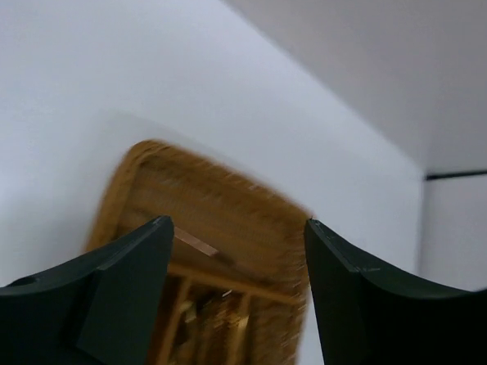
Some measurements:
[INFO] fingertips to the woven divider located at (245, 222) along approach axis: 17 cm
